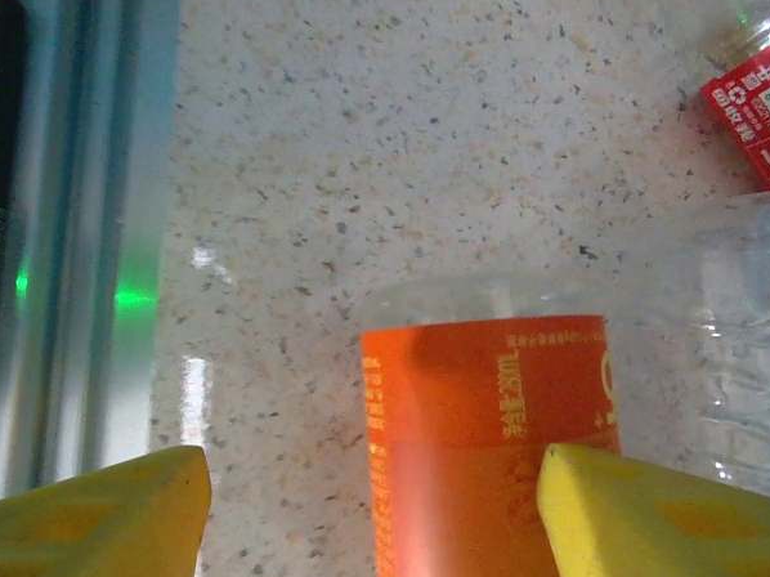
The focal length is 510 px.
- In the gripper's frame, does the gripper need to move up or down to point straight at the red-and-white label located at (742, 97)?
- It's up in the gripper's frame.
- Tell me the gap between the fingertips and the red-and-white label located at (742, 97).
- About 5.8in straight-line.
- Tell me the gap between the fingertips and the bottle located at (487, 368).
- About 1.1in straight-line.
